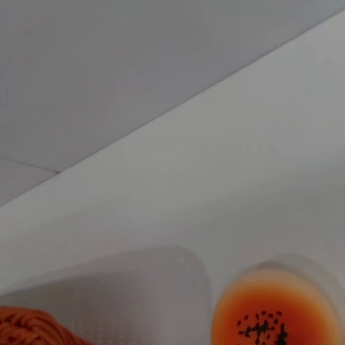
**Question:** Point (296, 235) is how far from the camera (metres)? Reply in plain English.
**Answer:** Depth: 0.283 m.

**Question:** Point (22, 172) — depth (metres)? Reply in plain English.
**Answer:** The depth is 0.403 m.

**Question:** Between point (211, 22) and point (79, 48), what's the distance (metres)? Reply in plain English.
**Answer:** Somewhere around 0.084 m.

**Question:** whats closer to the camera point (334, 101) or point (82, 242)
Reply in plain English.
**Answer:** Point (334, 101) is nearer the lens.

**Question:** Estimate the distance that separates point (334, 101) and point (82, 242). Report lengths in metres. Reply in plain English.
**Answer:** approx 0.240 m

**Question:** the depth at point (282, 173) (metres)? Reply in plain English.
**Answer:** Its depth is about 0.301 m.

**Question:** Distance, point (282, 173) to point (22, 172) (metres)? Reply in plain English.
**Answer:** About 0.237 m apart.

**Question:** What is the distance between the camera and point (211, 22) (metres)? Reply in plain English.
**Answer:** Roughly 0.274 m from the viewpoint.

